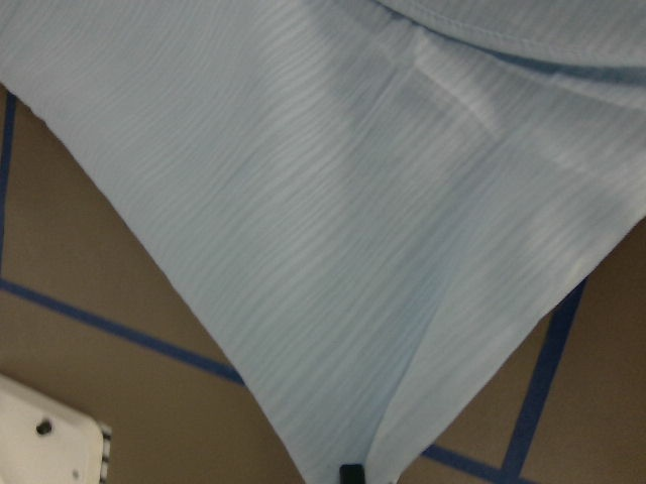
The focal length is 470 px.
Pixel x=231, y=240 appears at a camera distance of 26 cm.
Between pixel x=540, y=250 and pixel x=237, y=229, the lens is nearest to pixel x=540, y=250.
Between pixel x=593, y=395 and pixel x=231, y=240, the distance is 20 cm.
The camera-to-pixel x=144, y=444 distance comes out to 33 cm.
